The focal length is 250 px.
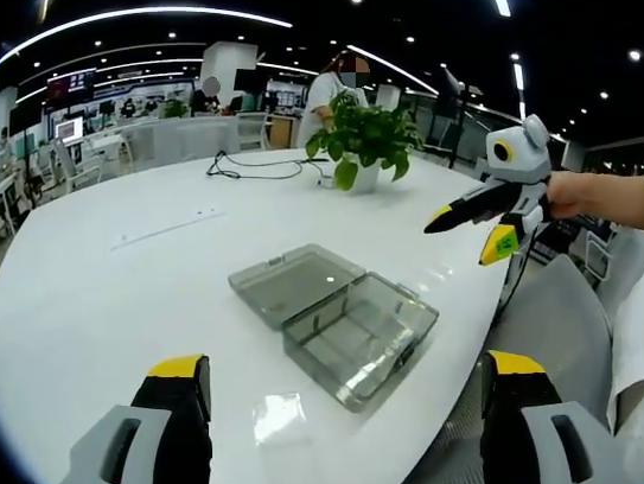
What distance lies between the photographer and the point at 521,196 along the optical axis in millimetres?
199

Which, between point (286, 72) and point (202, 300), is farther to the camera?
point (286, 72)

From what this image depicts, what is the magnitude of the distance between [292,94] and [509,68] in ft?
15.225

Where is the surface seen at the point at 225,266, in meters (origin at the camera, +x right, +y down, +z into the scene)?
(-0.157, 0.039, 0.385)

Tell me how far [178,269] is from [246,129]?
2.832 metres

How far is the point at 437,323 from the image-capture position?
1.055 feet

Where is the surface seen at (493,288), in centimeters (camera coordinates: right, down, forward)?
(34.0, 9.3, 40.6)

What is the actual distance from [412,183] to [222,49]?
530.0 centimetres

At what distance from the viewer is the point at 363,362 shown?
0.850 ft

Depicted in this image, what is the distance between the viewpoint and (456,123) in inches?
70.02

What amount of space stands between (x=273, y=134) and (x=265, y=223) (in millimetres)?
4429

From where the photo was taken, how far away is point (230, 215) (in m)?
0.543

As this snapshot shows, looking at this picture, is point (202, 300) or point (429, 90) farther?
point (429, 90)

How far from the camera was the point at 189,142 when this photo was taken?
3.218ft

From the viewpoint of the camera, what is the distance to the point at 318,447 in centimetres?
16.9

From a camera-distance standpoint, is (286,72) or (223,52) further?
(286,72)

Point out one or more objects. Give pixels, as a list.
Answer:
- loose clear dividers [279, 422]

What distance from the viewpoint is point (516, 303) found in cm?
32.0
